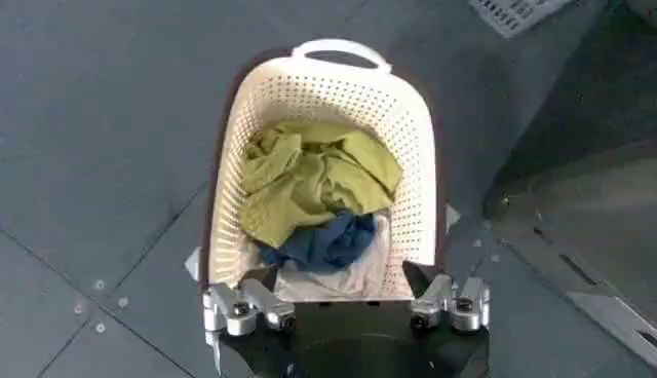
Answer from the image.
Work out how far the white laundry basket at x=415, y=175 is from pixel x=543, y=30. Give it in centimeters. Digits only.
62.4

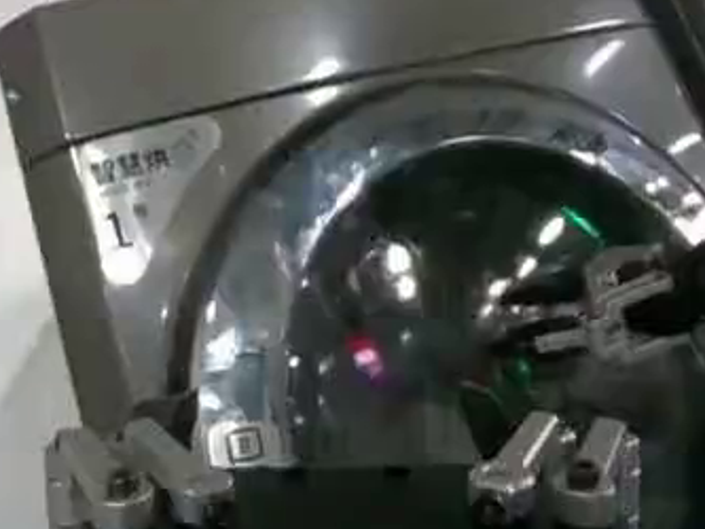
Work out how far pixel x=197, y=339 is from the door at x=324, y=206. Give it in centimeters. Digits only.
14.6

